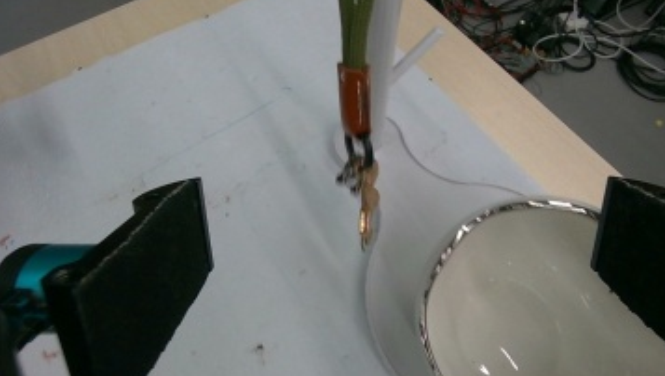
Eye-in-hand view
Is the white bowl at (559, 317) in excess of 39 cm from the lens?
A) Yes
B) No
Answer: B
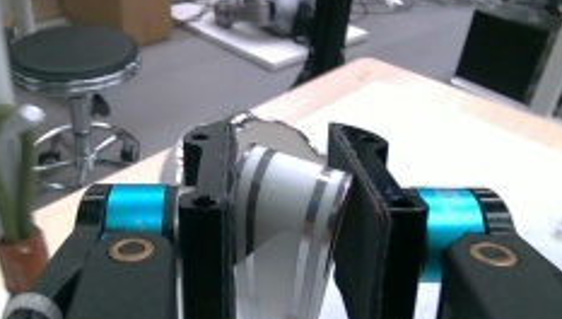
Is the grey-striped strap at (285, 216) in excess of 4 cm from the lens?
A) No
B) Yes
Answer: B
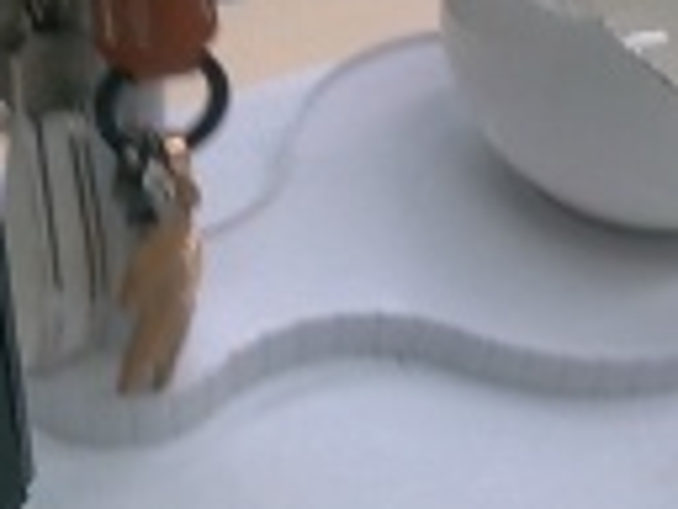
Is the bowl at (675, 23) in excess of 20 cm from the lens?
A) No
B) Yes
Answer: B
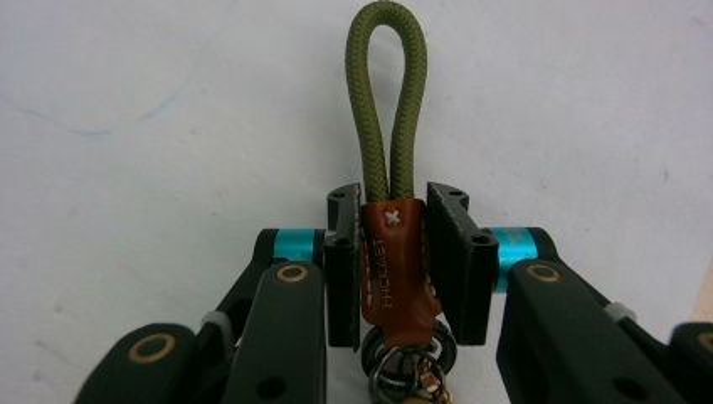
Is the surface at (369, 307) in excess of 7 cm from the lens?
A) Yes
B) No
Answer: A
